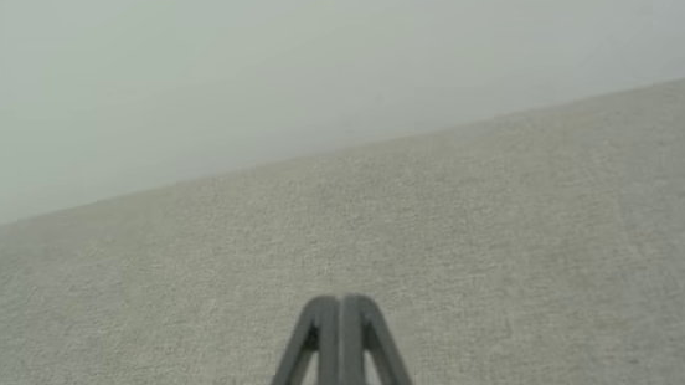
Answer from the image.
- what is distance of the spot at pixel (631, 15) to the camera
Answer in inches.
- 23.0 inches
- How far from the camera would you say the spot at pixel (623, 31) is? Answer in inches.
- 23.2 inches
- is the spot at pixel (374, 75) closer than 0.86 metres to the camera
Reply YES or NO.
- YES
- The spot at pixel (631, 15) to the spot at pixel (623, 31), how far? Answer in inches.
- 0.6 inches
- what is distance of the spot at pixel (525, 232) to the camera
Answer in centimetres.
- 31.8 centimetres
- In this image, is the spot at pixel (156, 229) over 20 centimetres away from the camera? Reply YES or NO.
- YES
